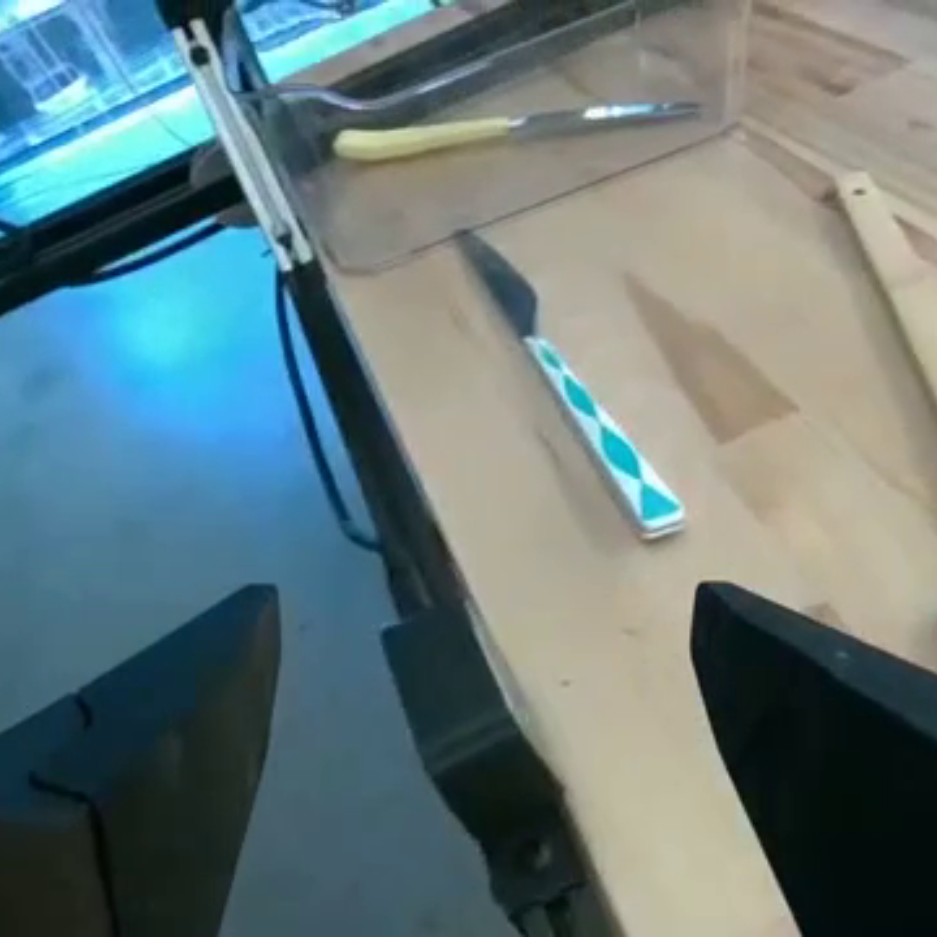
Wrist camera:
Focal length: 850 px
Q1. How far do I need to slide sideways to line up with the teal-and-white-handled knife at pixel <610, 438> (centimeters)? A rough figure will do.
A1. It's 6 centimeters right.

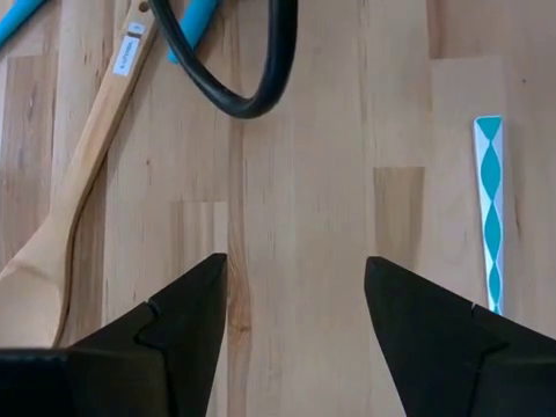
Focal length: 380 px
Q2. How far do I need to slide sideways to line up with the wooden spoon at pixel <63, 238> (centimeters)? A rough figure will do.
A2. It's 15 centimeters left.

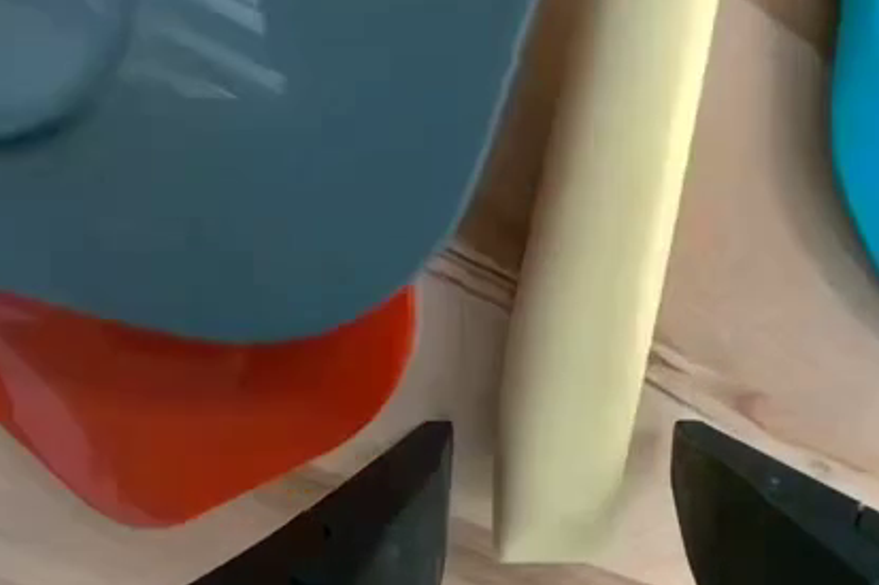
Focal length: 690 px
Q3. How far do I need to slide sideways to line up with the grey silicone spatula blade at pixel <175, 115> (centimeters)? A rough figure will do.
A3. It's 4 centimeters left.

